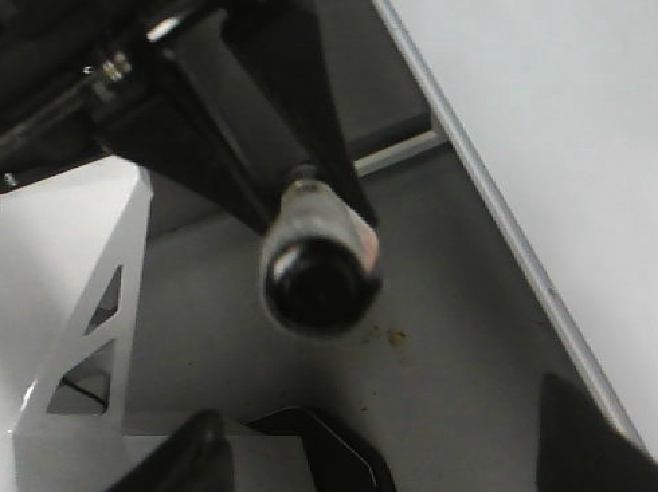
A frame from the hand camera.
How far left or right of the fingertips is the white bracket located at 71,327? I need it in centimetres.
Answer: Left by 22.2 centimetres.
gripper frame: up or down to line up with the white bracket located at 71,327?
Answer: Down.
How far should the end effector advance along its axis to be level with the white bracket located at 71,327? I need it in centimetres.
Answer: 33.0 centimetres.
